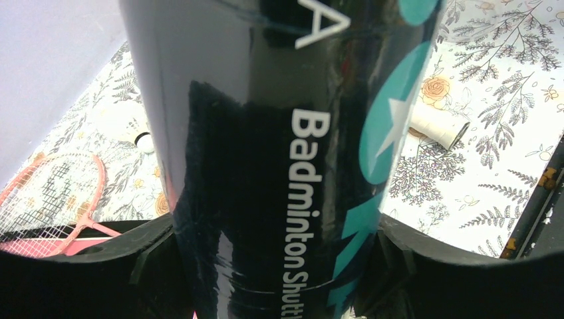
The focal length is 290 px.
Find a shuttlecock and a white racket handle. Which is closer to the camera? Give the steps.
Shuttlecock: at (128, 132), depth ≈ 42.5 cm
White racket handle: at (433, 122), depth ≈ 27.0 cm
Comparison: 27.0 < 42.5
Answer: white racket handle
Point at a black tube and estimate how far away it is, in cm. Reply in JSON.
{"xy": [277, 89], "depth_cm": 5.1}
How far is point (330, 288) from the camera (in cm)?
8.1
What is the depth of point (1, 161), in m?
0.536
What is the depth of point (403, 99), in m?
0.059
